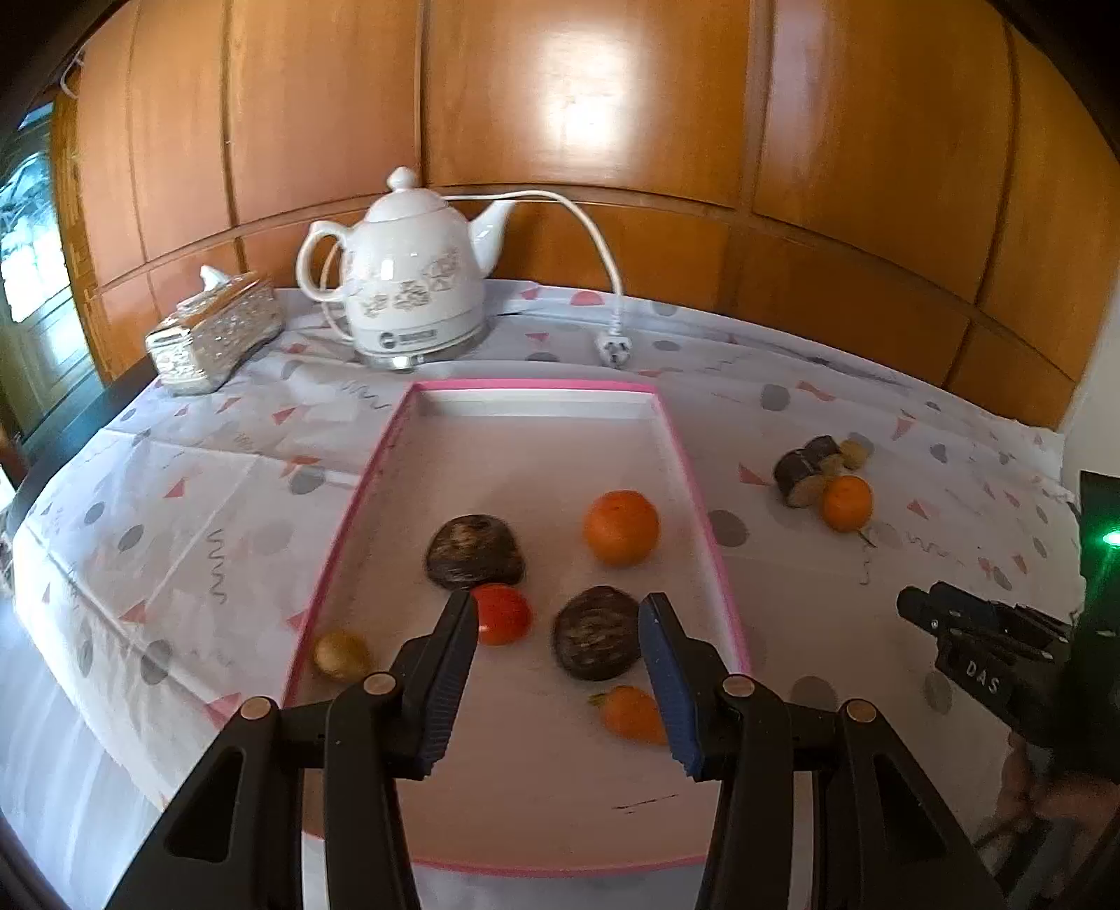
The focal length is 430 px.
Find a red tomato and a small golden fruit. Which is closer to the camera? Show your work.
Red tomato: pixel (503, 611), depth ≈ 17.9 cm
Small golden fruit: pixel (340, 655), depth ≈ 15.4 cm
Compare the depths: 15.4 < 17.9
Closer: small golden fruit
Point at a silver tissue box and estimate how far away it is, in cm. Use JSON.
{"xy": [223, 323], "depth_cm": 37.0}
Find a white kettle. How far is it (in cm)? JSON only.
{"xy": [414, 260], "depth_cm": 32.9}
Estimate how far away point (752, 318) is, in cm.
46.5
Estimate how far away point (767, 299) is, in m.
0.44
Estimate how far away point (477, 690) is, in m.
0.17
